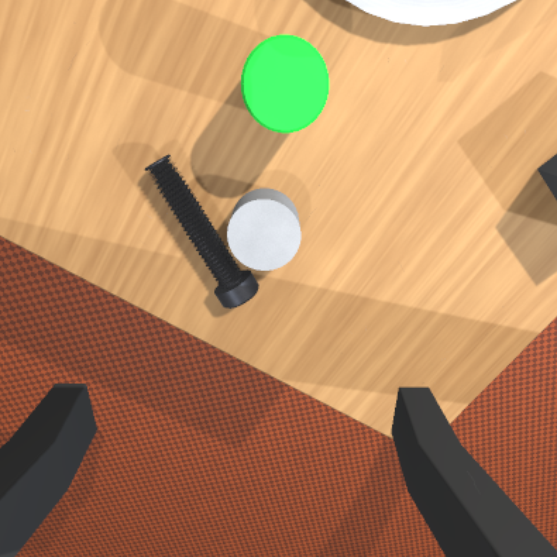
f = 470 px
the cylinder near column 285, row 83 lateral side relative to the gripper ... right
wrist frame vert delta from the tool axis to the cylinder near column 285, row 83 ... up by 3.0 inches
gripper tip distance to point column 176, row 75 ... 9.7 inches
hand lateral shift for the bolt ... left by 1.7 inches
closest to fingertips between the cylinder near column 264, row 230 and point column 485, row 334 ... the cylinder near column 264, row 230
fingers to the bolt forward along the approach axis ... 7.9 inches
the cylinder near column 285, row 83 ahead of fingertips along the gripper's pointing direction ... 6.0 inches
